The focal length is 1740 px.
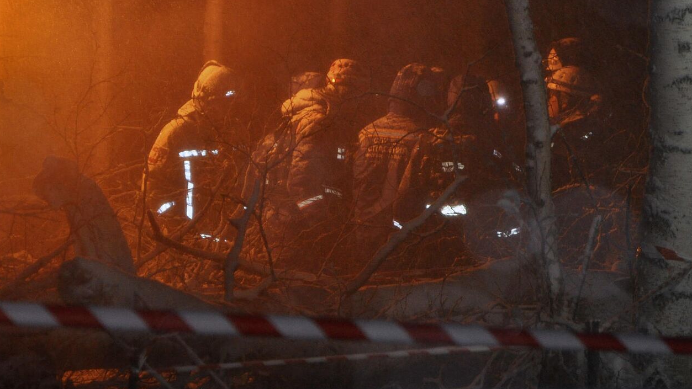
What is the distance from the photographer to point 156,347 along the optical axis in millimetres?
7113

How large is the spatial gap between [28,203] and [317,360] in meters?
4.65

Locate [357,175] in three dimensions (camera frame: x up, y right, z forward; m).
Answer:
(0.17, 0.10, 14.90)

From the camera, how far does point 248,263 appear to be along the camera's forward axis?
946 centimetres

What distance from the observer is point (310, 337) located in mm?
5319

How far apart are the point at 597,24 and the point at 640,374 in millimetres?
16939

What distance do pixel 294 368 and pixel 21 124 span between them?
1032 cm

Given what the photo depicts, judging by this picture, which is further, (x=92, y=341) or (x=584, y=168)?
(x=584, y=168)

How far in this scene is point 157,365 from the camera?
7.24 m

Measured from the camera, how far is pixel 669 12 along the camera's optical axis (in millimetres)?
8008

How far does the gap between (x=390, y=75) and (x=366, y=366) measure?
2078cm

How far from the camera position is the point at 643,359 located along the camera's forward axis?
26.9ft

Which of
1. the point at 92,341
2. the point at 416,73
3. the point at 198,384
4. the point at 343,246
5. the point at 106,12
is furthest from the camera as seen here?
the point at 106,12

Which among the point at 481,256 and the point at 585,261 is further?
the point at 481,256

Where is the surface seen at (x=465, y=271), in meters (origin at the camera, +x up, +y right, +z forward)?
(-0.44, 0.68, 9.86)

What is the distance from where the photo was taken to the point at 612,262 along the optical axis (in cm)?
1200

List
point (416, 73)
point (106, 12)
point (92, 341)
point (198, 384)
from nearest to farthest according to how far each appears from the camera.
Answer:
point (92, 341), point (198, 384), point (416, 73), point (106, 12)

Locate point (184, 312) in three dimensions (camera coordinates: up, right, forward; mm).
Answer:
(-373, -512, 5501)

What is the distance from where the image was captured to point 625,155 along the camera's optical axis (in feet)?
54.9

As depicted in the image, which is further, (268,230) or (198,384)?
(268,230)

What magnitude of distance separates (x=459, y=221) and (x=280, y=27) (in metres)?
15.4

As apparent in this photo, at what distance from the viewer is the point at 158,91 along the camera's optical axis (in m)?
25.5

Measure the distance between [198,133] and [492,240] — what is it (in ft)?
9.19
